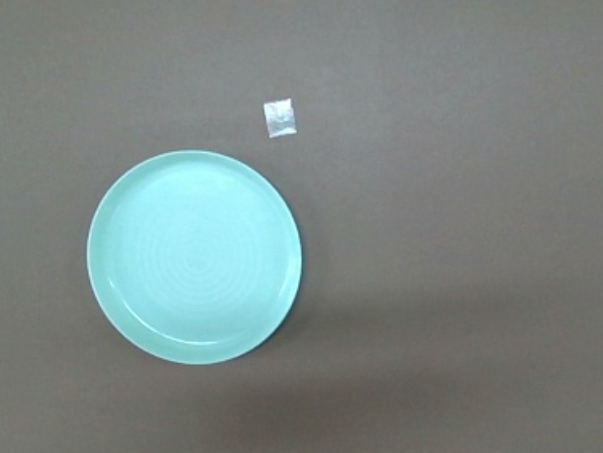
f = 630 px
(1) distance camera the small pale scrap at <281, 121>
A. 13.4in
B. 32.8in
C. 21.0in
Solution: C
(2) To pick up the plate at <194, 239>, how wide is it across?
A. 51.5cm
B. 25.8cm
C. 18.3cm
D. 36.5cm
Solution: C
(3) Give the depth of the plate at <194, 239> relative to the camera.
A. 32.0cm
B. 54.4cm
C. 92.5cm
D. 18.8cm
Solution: B
